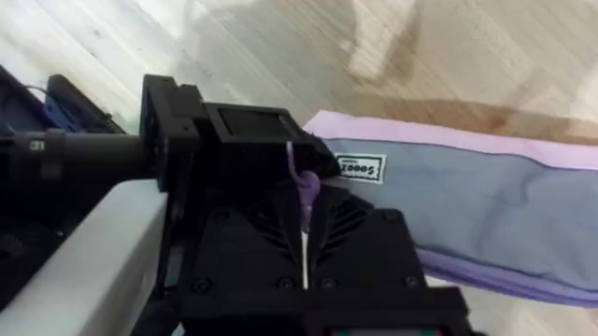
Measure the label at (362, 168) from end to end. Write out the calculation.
Actual size ≈ 2.8 cm
Edge pixels: (340, 167), (383, 169)
Size in the image = sqrt((383 - 340)^2 + (169 - 167)^2) = 43 px
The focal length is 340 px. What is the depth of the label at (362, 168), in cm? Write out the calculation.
Distance from the camera = focal length * actual size / size in the image = 340 * 2.8 / 43 = 22.1 cm
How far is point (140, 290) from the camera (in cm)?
13.7
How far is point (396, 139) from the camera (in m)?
0.23
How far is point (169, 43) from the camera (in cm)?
31.3
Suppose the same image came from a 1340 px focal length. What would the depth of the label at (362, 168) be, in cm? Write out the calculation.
Distance from the camera = focal length * actual size / size in the image = 1340 * 2.8 / 43 = 87.3 cm
